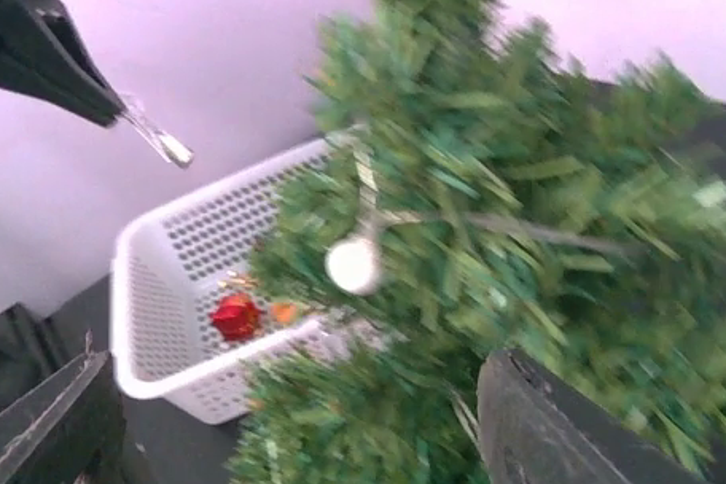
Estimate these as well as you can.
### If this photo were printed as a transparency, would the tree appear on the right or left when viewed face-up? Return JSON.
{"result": "right"}

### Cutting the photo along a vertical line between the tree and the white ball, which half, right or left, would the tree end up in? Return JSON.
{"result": "right"}

